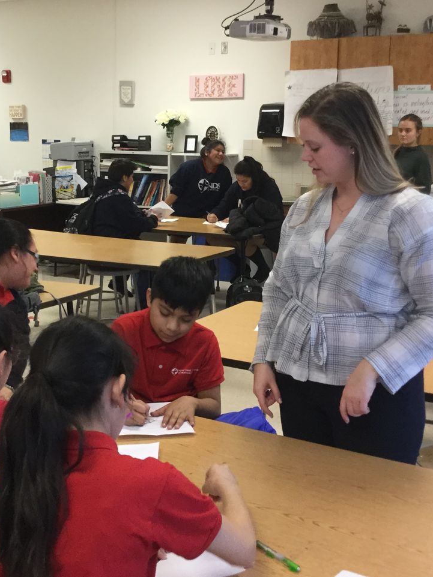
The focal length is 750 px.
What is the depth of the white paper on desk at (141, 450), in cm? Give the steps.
Opposite edges: (118, 450), (159, 450)
Physical span across the line of sight ≈ 10.1 cm
Span in the image = 159 - 118 = 41 px
Depth = focal length × physical span / span in the image = 750 × 10.1 / 41 = 184.8 cm
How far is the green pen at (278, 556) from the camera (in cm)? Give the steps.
Opposite edges: (256, 542), (300, 571)
Physical span across the line of sight ≈ 9.6 cm
Span in the image = √((300 - 256)² + (571 - 542)²) = 53 px
Depth = focal length × physical span / span in the image = 750 × 9.6 / 53 = 135.8 cm
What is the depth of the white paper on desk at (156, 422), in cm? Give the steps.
Opposite edges: (120, 431), (194, 431)
Physical span across the line of sight ≈ 19.4 cm
Span in the image = 194 - 120 = 74 px
Depth = focal length × physical span / span in the image = 750 × 19.4 / 74 = 196.6 cm
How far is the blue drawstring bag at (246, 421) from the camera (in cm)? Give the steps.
Opposite edges: (217, 417), (276, 431)
Physical span across the line of sight ≈ 19.5 cm
Span in the image = √((276 - 217)² + (431 - 417)²) = 61 px
Depth = focal length × physical span / span in the image = 750 × 19.5 / 61 = 239.8 cm
